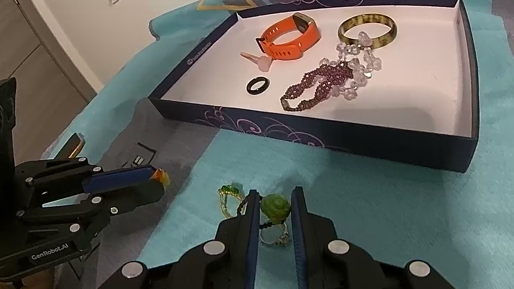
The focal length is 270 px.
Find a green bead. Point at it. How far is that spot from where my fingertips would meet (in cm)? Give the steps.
Where the fingertips would meet: pixel (275, 205), depth ≈ 12.9 cm
Green bead: pixel (275, 207), depth ≈ 12.3 cm
Forward = object depth − fingertip depth = 12.3 − 12.9 = -0.6 cm
Right of the fingertips ≈ 0.0 cm
Down from the fingertips ≈ -0.1 cm
Total distance = √(forward² + right² + down²) = √((-0.6)² + 0.0² + (-0.1)²) = 0.6 cm
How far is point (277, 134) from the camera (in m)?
0.191
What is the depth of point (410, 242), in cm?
11.5
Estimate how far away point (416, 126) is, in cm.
15.9
